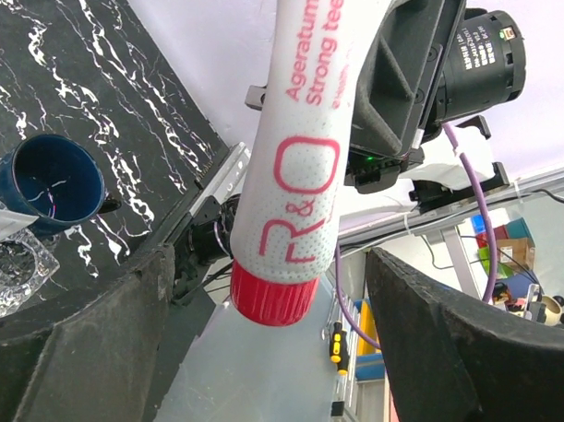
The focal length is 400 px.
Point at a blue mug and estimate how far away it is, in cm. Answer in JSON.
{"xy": [46, 181], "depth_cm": 42.6}
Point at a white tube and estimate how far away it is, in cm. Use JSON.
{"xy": [331, 9], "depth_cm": 7.3}
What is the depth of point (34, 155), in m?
0.387
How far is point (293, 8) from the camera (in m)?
0.075
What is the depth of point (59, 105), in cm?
49.1
